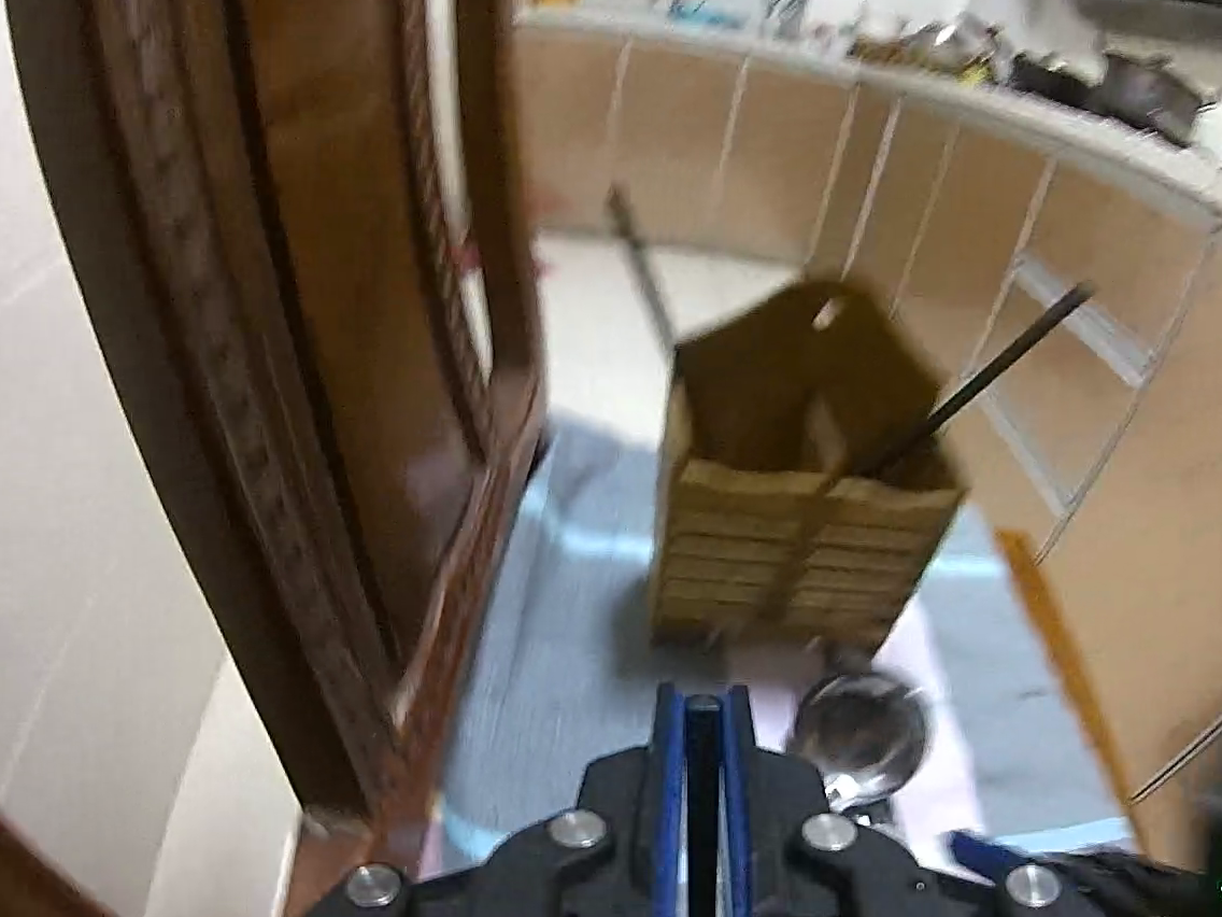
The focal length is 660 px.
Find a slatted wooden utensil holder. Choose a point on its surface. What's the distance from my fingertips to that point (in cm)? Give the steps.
Where the fingertips would meet: pixel (703, 710), depth ≈ 13.1 cm
Slatted wooden utensil holder: pixel (773, 542), depth ≈ 29.8 cm
Forward = object depth − fingertip depth = 29.8 − 13.1 = 16.7 cm
Right of the fingertips ≈ 3.2 cm
Down from the fingertips ≈ -3.2 cm
Straight-line distance = √(forward² + right² + down²) = √(16.7² + 3.2² + (-3.2)²) = 17.3 cm
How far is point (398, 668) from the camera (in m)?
0.211
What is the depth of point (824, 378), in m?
0.313
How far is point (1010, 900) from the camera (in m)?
0.063
